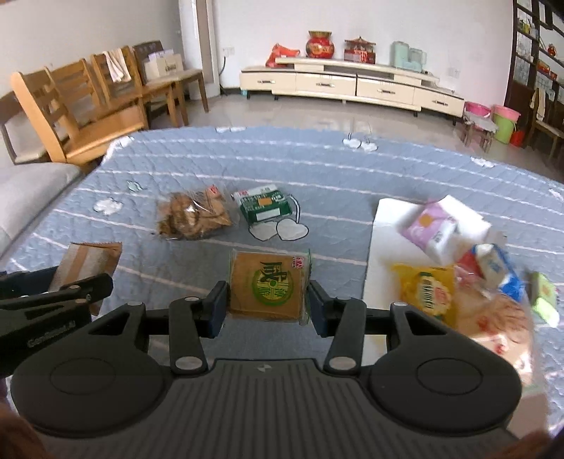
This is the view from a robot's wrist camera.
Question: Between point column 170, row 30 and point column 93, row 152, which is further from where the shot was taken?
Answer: Point column 170, row 30 is further away.

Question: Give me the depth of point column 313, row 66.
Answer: Roughly 2.13 metres from the viewpoint.

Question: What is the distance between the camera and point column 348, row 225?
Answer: Roughly 0.32 metres from the viewpoint.

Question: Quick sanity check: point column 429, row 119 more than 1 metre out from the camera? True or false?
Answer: true

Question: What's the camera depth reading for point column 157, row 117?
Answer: Its depth is about 2.19 metres.

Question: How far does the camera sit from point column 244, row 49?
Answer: Close to 2.28 metres.

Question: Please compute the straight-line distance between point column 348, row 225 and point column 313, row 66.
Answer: roughly 2.38 metres

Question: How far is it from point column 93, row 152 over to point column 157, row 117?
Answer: Looks like 1.67 metres.

